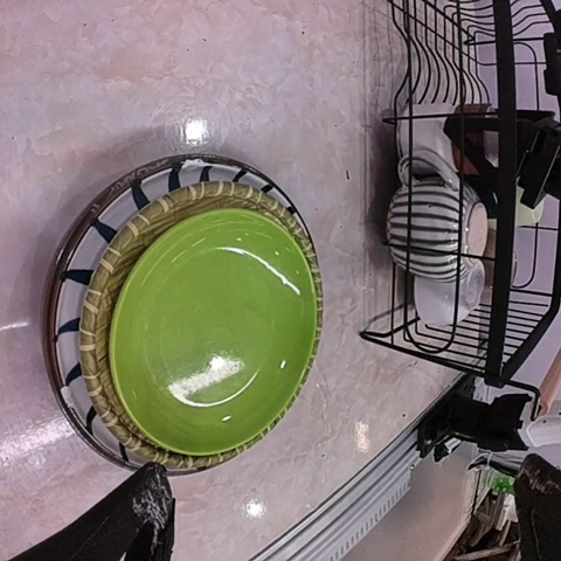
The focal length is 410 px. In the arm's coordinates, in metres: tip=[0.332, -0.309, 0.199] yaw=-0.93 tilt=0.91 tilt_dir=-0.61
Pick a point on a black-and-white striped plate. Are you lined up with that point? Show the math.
Black-and-white striped plate: at (157, 178)
Going straight down, the gripper lands at: (118, 354)
Error right in the image ≈ 0.039 m
Error up in the image ≈ 0.084 m
Image right, in the arm's axes = (cos(yaw), sin(yaw)) = (cos(-0.93), sin(-0.93)) = (0.598, -0.802)
Image up, in the arm's axes = (-sin(yaw), cos(yaw)) = (0.802, 0.598)
Move = error right * image right + error up * image up = 0.039 * (0.598, -0.802) + 0.084 * (0.802, 0.598) = (0.091, 0.019) m
Target = tip + move = (0.332, -0.309) + (0.091, 0.019) = (0.423, -0.290) m
Distance to move = sqrt(0.091^2 + 0.019^2) = 0.093 m
Lined up (within 0.02 m)? 0.093 >= 0.02, so no
